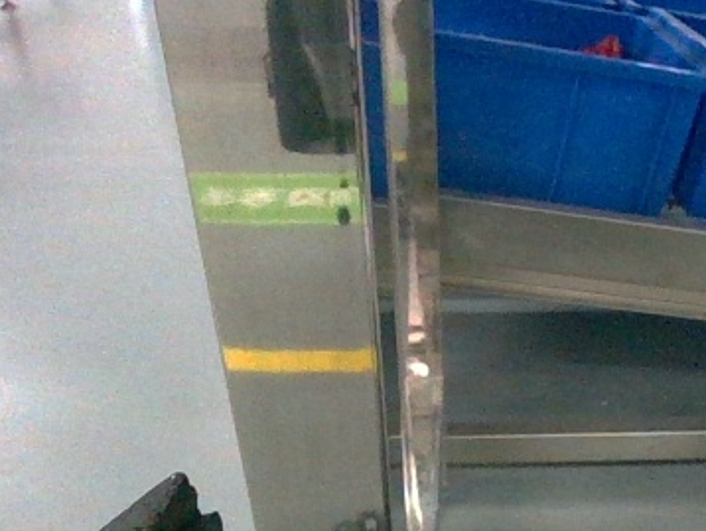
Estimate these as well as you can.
How much farther from the viewer is the point at [371, 455] than the point at [200, 10] (metres)? Reply in plain English.

The gap is 0.035 m.

How much distance separates the camera from the point at [350, 427] (metres)? Reply in plain English.

About 0.196 m from the camera.

Calculate the distance from the point at [200, 10] to the point at [683, 231]. Answer in metres. Reply in plain English.

Best guess: 0.742 m.

Distance of the point at [584, 204] from the lens (metres)? Reply in plain English.

Roughly 0.854 m.

Between the point at [598, 152] and the point at [247, 393], which is further from where the shot was taken? Reply in plain English.

It's the point at [598, 152].

